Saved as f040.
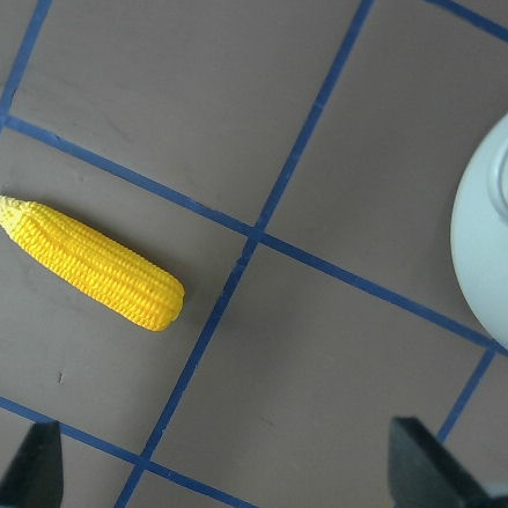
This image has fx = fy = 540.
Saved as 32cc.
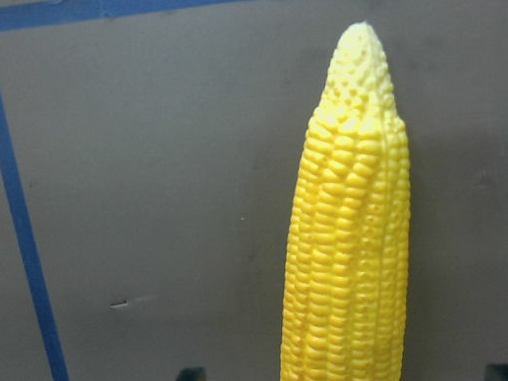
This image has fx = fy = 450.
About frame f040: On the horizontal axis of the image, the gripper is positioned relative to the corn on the right.
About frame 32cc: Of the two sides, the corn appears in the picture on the right.
